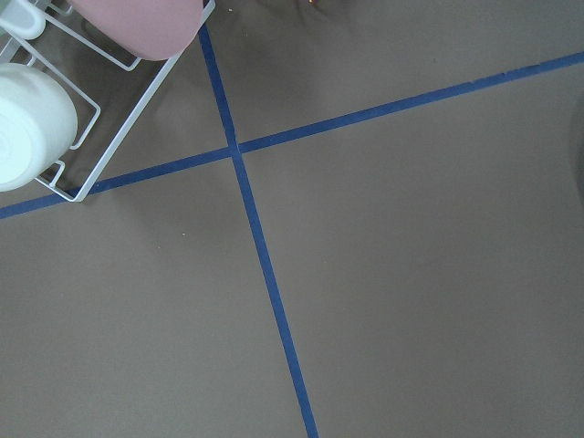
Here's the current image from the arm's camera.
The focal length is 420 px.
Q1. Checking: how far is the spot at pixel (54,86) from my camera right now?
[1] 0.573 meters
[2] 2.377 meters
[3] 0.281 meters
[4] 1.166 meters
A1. 3

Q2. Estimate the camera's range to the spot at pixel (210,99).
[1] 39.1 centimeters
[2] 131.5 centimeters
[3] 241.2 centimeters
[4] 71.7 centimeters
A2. 1

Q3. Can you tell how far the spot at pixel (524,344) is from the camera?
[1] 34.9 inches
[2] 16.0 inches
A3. 2

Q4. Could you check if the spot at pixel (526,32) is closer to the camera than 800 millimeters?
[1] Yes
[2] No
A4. 1

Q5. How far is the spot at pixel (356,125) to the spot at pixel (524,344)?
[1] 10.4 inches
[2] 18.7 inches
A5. 1

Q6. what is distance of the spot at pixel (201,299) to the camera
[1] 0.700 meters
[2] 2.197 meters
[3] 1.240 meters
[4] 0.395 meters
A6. 4

